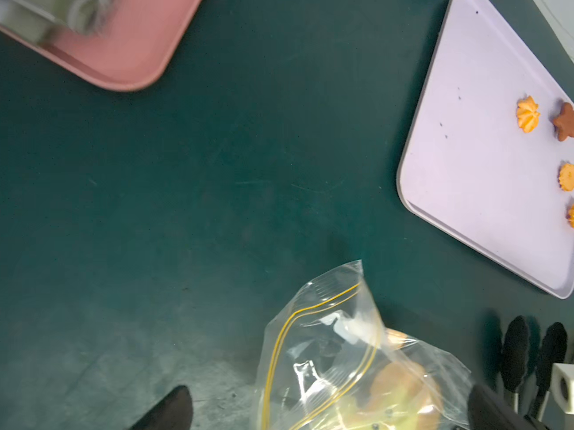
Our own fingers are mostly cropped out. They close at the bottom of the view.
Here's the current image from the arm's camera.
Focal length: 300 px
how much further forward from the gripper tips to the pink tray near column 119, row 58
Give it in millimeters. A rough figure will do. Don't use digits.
one hundred sixty-seven millimetres
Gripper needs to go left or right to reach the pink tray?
left
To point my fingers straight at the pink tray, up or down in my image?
up
